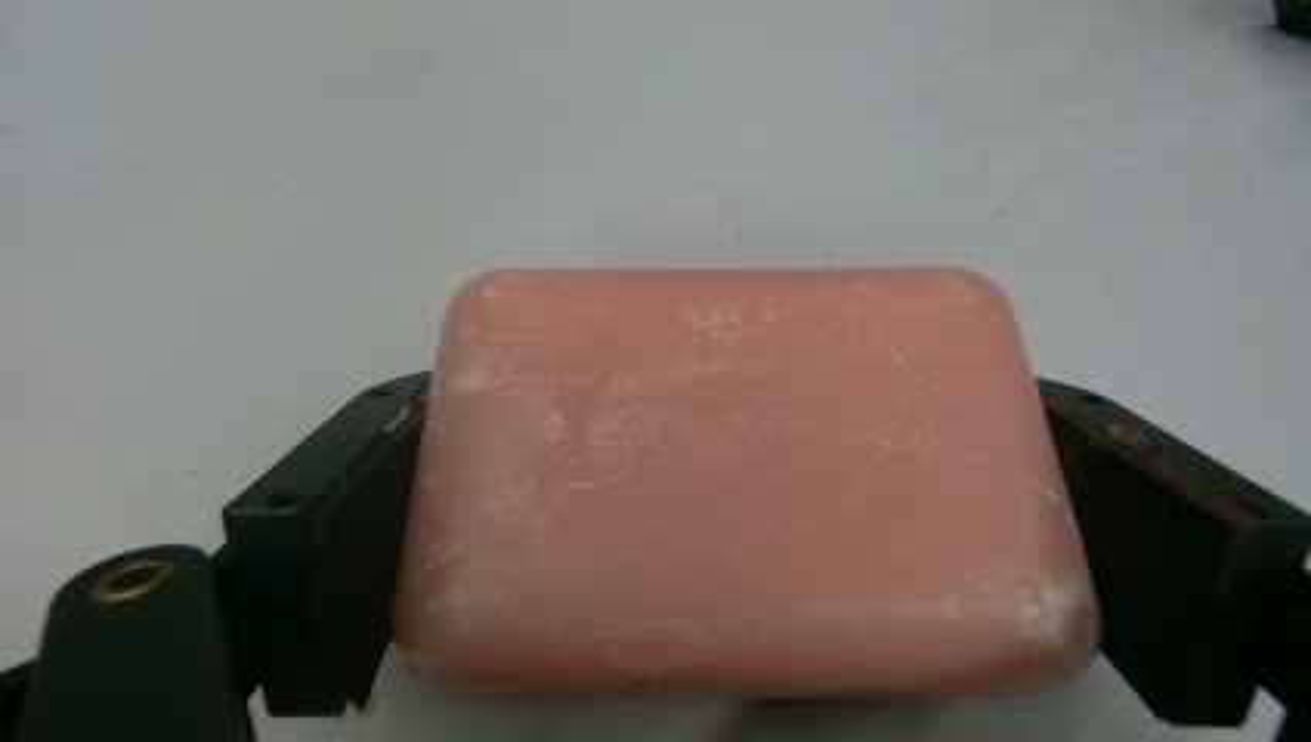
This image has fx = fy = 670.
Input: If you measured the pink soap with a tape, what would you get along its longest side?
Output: 65 millimetres
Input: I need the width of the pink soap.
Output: 45 millimetres
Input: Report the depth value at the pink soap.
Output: 65 millimetres
